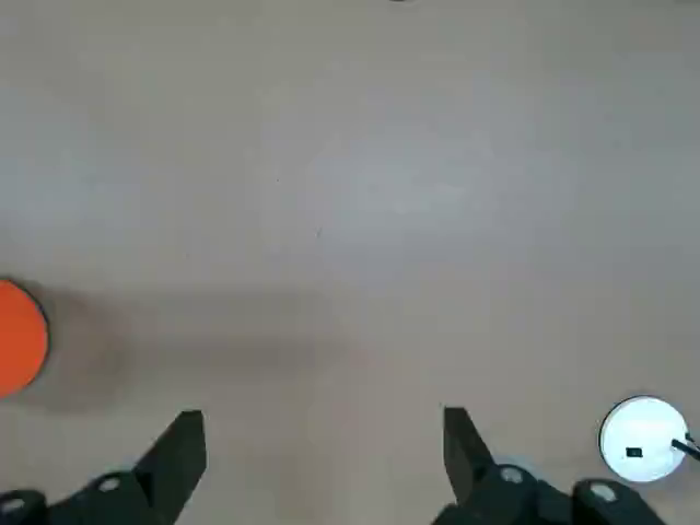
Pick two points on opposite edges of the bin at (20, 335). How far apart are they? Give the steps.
True size: about 14.4 cm
Edges: (25, 291), (25, 387)
Apparent size = 387 - 291 = 96 px
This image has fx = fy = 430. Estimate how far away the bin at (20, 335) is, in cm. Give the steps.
Depth = focal length * true size / apparent size = 430 * 14.4 / 96 = 64.5 cm
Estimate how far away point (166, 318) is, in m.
0.634
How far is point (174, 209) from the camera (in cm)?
62.3
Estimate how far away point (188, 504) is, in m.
0.657
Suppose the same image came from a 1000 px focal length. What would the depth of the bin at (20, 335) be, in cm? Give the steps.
Depth = focal length * true size / apparent size = 1000 * 14.4 / 96 = 150.0 cm
